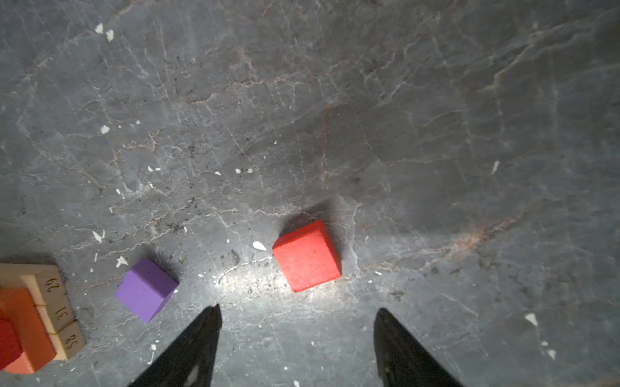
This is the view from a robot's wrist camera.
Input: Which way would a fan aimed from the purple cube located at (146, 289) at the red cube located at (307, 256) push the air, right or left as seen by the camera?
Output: Right.
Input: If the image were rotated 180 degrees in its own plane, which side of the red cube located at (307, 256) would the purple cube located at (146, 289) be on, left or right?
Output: Right.
